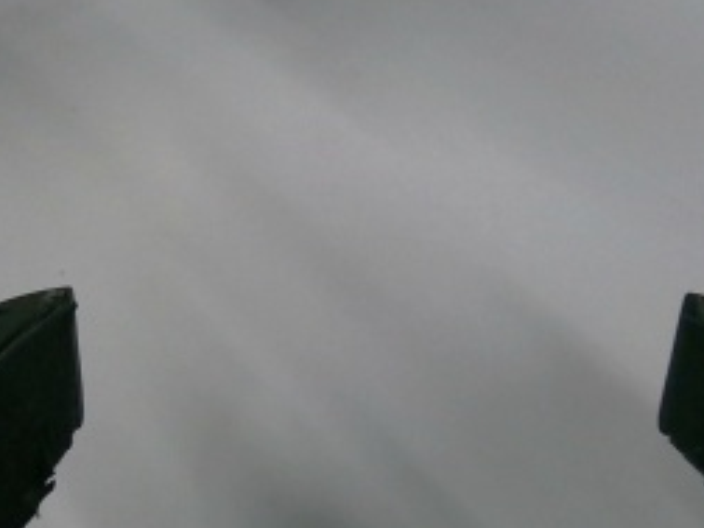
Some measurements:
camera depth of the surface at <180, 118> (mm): 209
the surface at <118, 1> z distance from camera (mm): 252
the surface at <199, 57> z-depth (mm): 229
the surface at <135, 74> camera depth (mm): 223
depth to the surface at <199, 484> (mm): 139
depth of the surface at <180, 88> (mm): 218
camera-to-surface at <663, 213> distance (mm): 186
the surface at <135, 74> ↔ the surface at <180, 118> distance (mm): 33
